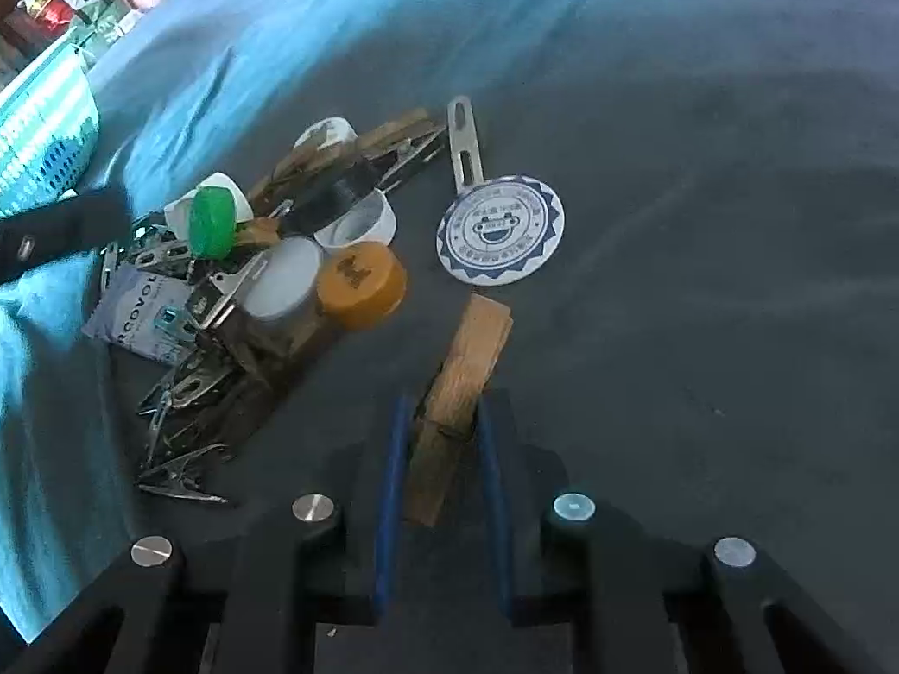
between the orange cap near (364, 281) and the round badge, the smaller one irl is the orange cap.
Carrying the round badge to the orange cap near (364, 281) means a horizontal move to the left in the frame.
